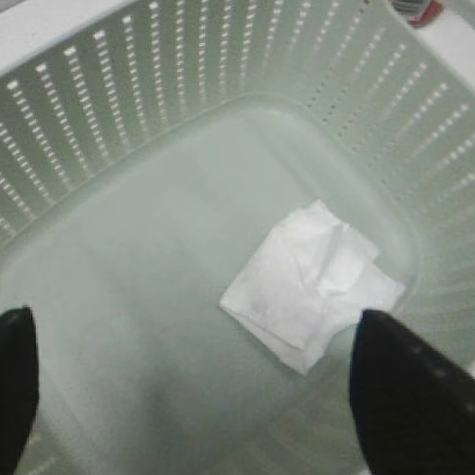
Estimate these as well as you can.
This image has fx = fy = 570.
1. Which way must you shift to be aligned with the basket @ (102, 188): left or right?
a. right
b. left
b.
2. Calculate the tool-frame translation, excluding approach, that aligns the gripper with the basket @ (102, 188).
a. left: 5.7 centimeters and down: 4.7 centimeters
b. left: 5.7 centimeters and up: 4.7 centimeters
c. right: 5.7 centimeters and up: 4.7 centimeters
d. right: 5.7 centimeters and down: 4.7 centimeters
a.
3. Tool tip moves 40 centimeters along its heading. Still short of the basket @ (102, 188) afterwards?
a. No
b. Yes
a.
